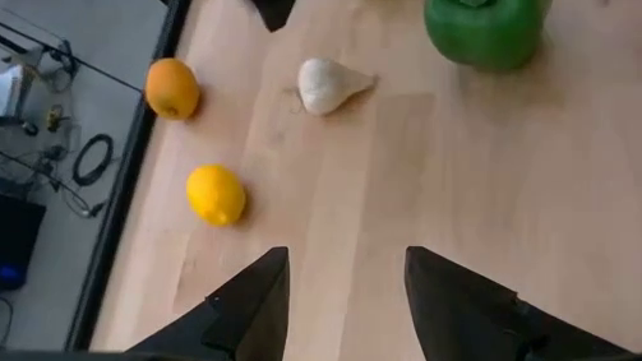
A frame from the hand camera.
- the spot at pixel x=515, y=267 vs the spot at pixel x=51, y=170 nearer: spot at pixel x=515, y=267
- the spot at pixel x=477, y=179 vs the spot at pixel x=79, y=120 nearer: spot at pixel x=477, y=179
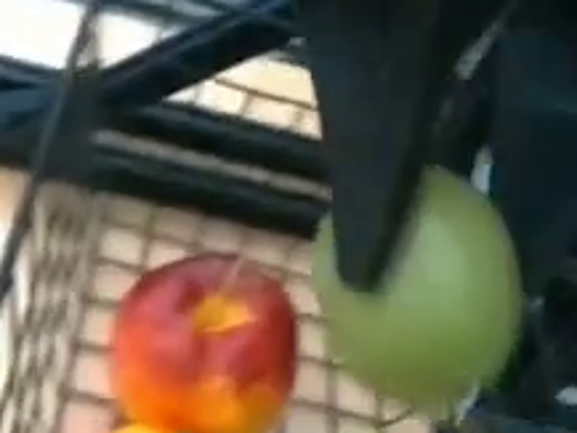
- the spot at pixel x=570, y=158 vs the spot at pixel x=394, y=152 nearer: spot at pixel x=394, y=152
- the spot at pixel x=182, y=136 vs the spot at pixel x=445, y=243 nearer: spot at pixel x=445, y=243
